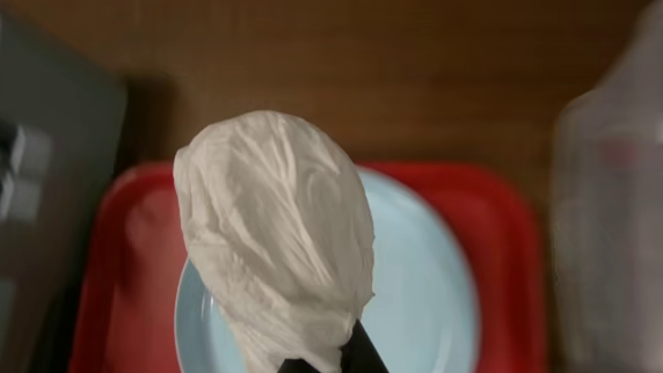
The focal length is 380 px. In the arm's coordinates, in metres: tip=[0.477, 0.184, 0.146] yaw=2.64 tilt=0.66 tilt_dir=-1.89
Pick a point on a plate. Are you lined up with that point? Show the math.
Plate: at (422, 313)
Spot straight below the gripper: (364, 302)
Error right in the picture ≈ 0.034 m
Error up in the picture ≈ -0.005 m
Picture right, in the arm's axes = (cos(yaw), sin(yaw)) = (cos(2.64), sin(2.64)) = (-0.877, 0.481)
Picture up, in the arm's axes = (-sin(yaw), cos(yaw)) = (-0.481, -0.877)
Move = error right × picture right + error up × picture up = 0.034 × (-0.877, 0.481) + (-0.005) × (-0.481, -0.877) = (-0.027, 0.021) m
New position = tip + move = (0.477, 0.184) + (-0.027, 0.021) = (0.450, 0.205) m
Distance to move = √((-0.027)² + 0.021²) = 0.034 m
Lined up (within 0.02 m)? 0.034 ≥ 0.02, so no
